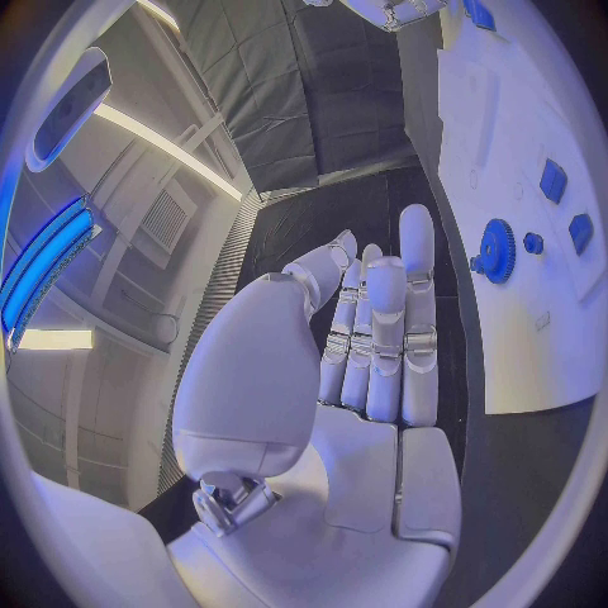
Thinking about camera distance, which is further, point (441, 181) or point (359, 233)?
point (359, 233)

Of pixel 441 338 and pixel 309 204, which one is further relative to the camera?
pixel 309 204

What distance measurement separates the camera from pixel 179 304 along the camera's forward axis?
129.1 cm

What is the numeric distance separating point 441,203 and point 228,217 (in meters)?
1.803

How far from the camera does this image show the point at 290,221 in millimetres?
1107

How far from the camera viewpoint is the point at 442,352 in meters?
0.561

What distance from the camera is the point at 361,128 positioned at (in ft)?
2.672

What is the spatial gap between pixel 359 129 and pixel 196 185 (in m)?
1.715

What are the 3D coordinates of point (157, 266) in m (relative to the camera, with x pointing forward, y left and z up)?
(1.263, 1.427, 0.292)

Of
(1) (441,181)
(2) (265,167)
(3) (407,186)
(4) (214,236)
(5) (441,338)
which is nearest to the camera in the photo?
(1) (441,181)

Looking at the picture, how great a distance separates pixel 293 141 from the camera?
92.7 centimetres

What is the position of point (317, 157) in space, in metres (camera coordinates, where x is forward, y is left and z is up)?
(1.019, -0.065, 0.805)

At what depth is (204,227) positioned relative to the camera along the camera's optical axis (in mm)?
1605

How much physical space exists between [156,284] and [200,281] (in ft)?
1.629

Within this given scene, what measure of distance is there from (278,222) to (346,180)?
1.735ft

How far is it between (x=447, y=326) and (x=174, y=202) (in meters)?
2.233

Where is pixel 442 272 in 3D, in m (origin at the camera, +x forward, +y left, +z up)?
(0.630, -0.603, 0.115)

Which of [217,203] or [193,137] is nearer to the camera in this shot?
[193,137]

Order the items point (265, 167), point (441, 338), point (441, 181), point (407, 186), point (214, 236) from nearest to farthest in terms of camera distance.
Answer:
1. point (441, 181)
2. point (441, 338)
3. point (407, 186)
4. point (265, 167)
5. point (214, 236)

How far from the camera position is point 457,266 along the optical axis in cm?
24.3

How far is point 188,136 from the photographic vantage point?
1.208 m

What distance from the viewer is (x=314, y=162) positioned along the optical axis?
1023mm

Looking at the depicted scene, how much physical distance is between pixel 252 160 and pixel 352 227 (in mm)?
846
